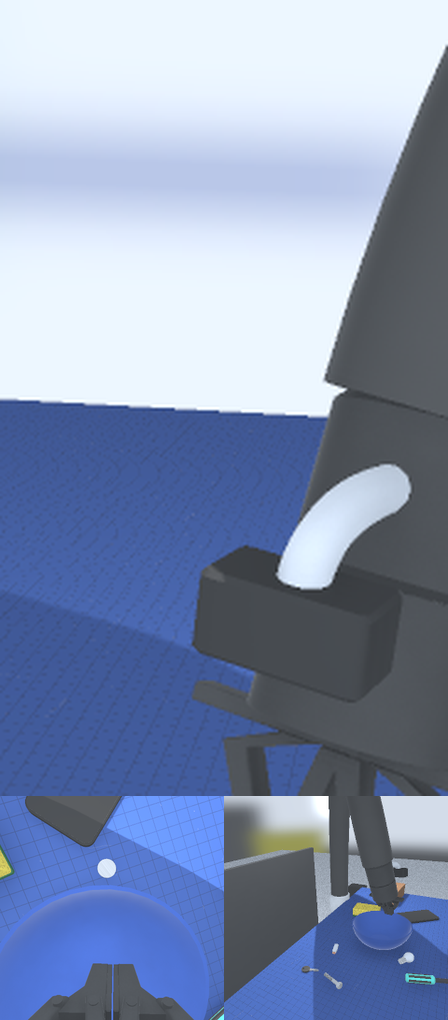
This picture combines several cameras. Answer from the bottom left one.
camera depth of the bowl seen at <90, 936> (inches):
6.8
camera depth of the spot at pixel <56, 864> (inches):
6.6
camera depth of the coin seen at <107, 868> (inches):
6.7
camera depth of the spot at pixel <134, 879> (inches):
7.0
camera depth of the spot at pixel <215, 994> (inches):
7.9
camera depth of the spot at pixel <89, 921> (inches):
6.4
